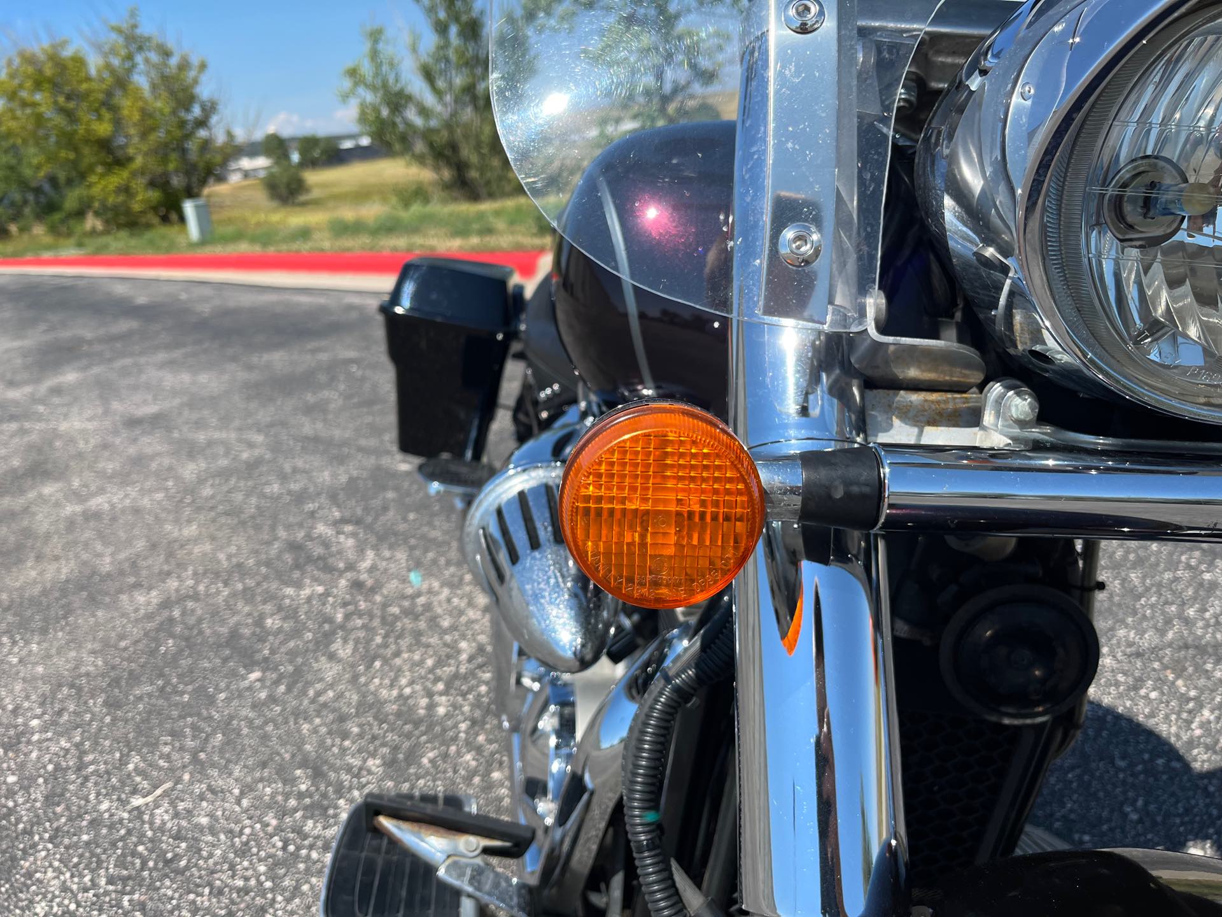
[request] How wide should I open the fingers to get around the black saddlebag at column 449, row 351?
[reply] It's about 0.21 m across.
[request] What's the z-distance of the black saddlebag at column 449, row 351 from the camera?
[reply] The depth is 2.40 m.
